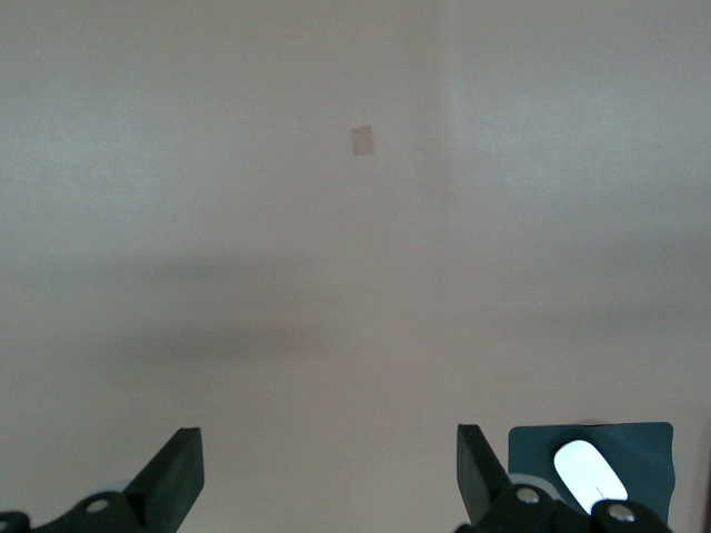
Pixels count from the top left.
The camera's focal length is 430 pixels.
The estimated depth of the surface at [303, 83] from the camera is 47.1 centimeters.
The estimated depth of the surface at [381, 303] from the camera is 51.3 centimeters.
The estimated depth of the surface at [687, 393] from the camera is 52.7 centimeters.
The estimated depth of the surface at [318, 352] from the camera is 52.5 centimeters.
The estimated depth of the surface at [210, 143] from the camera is 48.3 centimeters.
